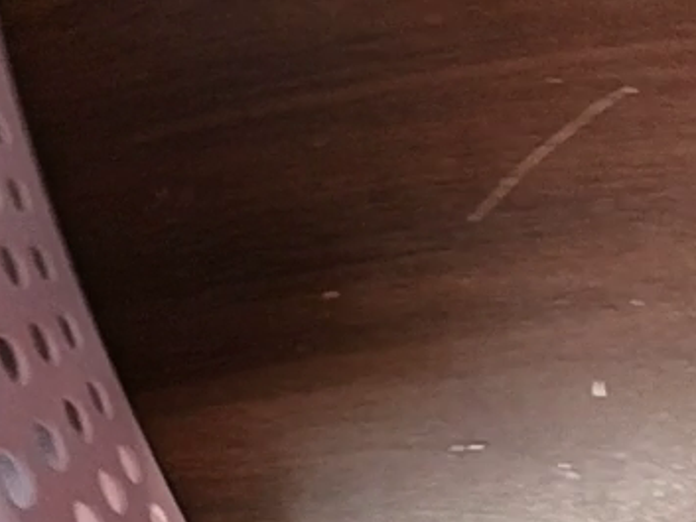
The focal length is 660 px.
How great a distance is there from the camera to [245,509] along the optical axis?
0.506ft

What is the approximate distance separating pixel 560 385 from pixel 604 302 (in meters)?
0.023

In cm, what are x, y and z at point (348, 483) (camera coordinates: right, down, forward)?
(0.0, 5.4, 15.5)

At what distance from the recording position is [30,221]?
134 mm

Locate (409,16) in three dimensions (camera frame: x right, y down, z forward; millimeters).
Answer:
(14, -58, 150)

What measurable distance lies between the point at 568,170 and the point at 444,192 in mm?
32

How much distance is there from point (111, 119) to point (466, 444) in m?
0.115

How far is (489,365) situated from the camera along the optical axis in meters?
0.155

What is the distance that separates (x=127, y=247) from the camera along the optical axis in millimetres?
150

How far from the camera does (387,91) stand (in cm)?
15.1

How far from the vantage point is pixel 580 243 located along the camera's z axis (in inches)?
6.09

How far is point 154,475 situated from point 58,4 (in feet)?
0.382

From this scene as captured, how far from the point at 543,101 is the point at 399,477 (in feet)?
0.322

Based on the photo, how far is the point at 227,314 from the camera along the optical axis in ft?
0.497

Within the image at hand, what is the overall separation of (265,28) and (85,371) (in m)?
0.087

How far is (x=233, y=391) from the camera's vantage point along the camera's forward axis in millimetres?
152

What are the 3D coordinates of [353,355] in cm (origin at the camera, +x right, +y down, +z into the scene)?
(0.1, 2.2, 15.3)

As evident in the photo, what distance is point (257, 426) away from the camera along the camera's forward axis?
0.503 feet
